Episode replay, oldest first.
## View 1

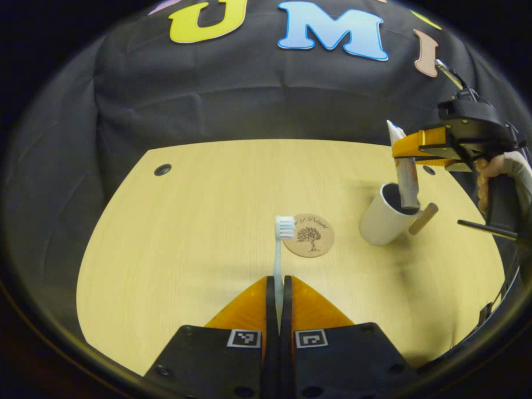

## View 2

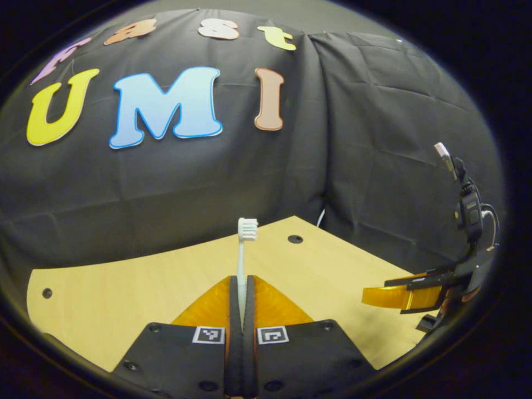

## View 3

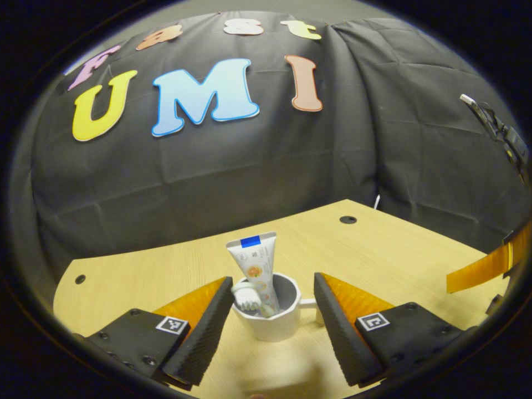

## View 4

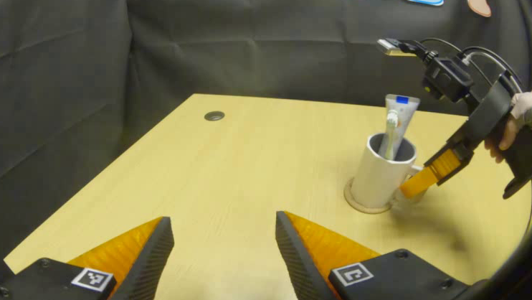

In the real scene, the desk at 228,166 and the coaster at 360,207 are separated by 269 millimeters, point to point.
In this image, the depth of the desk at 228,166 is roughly 458 millimeters.
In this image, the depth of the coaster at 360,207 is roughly 359 millimeters.
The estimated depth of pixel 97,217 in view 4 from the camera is 311 millimeters.
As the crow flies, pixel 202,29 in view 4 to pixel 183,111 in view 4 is 369 millimeters.
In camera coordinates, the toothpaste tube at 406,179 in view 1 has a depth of 225 millimeters.
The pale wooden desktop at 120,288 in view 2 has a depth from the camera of 295 millimeters.
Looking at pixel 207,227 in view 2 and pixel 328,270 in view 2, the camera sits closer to pixel 328,270 in view 2.
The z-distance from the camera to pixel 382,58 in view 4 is 640 millimeters.
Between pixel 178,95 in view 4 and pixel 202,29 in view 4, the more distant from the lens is pixel 178,95 in view 4.
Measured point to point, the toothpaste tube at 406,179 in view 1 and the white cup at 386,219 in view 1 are 81 millimeters apart.
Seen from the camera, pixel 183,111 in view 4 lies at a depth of 662 millimeters.
